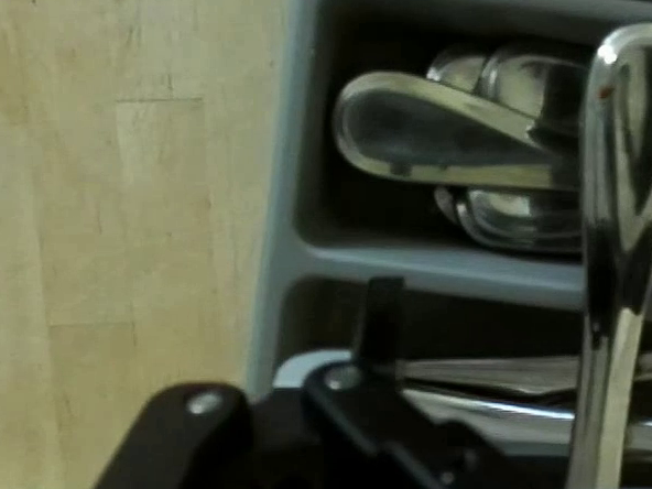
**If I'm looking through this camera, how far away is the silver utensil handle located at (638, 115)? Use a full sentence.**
The scene depth at the silver utensil handle located at (638, 115) is 16.1 centimetres.

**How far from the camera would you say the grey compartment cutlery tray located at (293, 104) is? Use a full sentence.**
The scene depth at the grey compartment cutlery tray located at (293, 104) is 17.6 centimetres.

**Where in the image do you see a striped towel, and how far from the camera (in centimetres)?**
I can't see the striped towel here.

